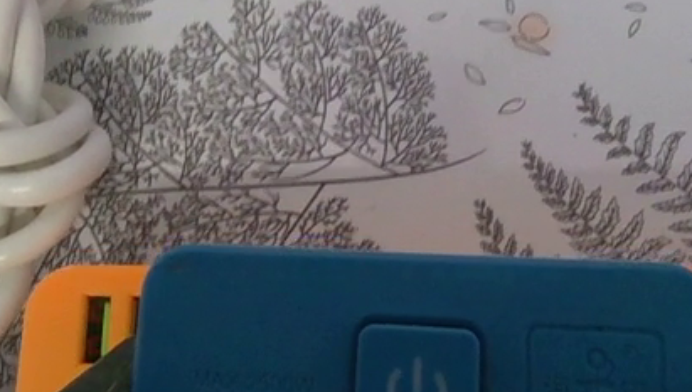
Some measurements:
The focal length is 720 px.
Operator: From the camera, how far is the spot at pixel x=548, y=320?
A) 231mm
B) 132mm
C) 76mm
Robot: C)
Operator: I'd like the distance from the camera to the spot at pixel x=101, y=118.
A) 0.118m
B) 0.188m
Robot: B)
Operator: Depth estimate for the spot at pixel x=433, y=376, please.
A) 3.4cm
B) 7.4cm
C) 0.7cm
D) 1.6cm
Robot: B)
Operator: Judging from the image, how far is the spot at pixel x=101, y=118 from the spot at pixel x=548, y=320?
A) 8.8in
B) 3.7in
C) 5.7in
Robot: C)
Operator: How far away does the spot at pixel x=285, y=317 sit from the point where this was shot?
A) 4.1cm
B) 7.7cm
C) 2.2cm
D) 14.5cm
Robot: B)
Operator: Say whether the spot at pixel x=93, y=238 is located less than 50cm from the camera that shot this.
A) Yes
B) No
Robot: A)
